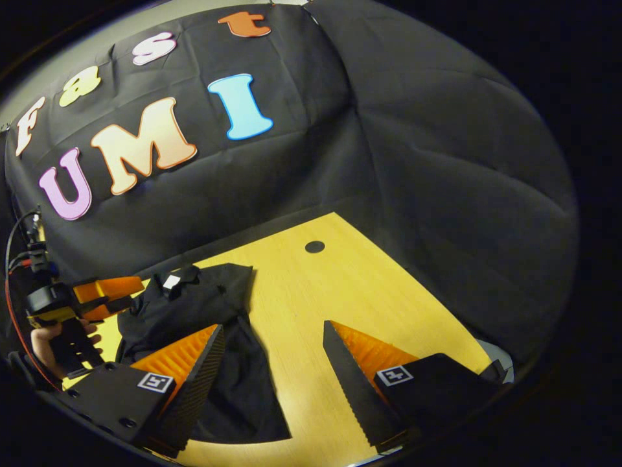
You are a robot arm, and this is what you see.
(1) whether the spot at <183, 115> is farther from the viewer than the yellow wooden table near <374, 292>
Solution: Yes
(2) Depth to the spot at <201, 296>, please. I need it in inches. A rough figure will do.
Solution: 17 inches
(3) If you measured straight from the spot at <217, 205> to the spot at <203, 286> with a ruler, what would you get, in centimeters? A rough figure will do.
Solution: 38 centimeters
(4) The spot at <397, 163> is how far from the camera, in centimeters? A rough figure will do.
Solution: 77 centimeters
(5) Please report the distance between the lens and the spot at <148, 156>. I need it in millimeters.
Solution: 541 millimeters
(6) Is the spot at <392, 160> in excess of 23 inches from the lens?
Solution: Yes
